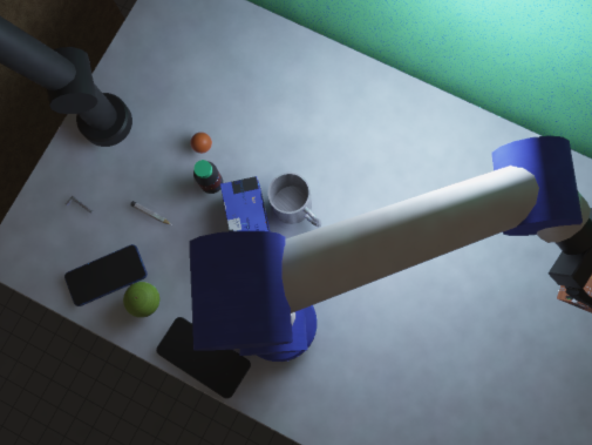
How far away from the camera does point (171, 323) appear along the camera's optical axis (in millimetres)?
1180

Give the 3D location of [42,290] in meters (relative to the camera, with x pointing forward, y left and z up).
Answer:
(1.205, 0.461, -0.124)

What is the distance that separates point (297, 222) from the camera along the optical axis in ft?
3.944

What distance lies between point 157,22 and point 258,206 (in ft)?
1.481

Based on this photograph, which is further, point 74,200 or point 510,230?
point 74,200

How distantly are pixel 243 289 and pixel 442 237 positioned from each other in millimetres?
259

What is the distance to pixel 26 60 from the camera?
3.129 feet

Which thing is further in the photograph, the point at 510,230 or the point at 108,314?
the point at 108,314

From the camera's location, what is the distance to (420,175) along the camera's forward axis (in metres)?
1.216

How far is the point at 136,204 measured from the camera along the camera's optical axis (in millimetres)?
1221

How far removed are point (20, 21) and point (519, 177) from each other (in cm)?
111.2

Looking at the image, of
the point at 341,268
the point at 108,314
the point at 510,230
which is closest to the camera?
the point at 341,268

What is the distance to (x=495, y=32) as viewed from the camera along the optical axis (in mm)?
1029

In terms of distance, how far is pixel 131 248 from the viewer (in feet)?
3.955

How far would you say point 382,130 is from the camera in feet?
4.064

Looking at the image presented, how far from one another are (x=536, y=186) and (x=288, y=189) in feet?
1.647

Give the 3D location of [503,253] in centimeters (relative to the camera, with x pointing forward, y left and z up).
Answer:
(117.7, -37.5, -5.5)

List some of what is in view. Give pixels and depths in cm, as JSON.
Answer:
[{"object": "ball", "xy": [201, 142], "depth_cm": 121.1}, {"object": "phone", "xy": [203, 364], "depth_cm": 115.3}, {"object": "box", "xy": [244, 204], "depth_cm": 114.4}, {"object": "bottle", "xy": [208, 176], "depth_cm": 115.2}]
